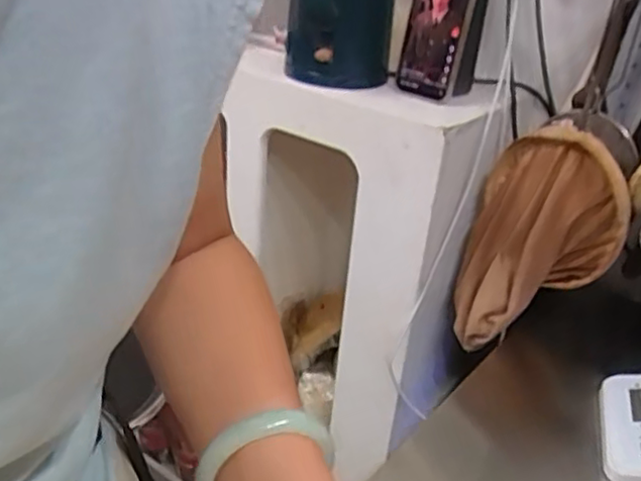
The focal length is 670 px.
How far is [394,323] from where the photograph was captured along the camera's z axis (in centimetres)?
89.1

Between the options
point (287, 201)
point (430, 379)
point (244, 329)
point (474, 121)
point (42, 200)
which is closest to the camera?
point (42, 200)

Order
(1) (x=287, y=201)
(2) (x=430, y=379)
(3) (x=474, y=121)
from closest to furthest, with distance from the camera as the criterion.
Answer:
(3) (x=474, y=121), (1) (x=287, y=201), (2) (x=430, y=379)

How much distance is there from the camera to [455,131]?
789 mm

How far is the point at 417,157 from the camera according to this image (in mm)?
830

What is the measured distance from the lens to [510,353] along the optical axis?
35.45 inches

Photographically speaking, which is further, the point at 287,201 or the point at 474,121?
the point at 287,201

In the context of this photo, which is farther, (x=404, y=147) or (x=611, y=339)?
(x=611, y=339)

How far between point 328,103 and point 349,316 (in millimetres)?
290

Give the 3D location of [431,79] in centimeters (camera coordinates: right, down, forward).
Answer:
(14.2, -20.3, 87.7)

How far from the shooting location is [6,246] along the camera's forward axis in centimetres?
21.2

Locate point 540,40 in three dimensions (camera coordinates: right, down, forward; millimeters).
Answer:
(283, -253, 885)

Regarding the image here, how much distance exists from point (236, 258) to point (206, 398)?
0.087 m

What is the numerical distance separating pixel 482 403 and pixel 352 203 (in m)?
0.364

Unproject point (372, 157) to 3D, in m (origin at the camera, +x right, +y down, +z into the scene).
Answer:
(0.067, -0.105, 0.870)

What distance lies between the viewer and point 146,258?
0.278m

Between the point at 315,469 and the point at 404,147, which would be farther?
the point at 404,147

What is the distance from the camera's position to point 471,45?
2.889 ft

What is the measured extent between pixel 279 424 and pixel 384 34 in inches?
27.99

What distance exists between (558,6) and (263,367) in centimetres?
79.4

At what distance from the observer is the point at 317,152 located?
35.45 inches

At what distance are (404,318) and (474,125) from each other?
260 millimetres

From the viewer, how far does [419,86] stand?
2.929ft
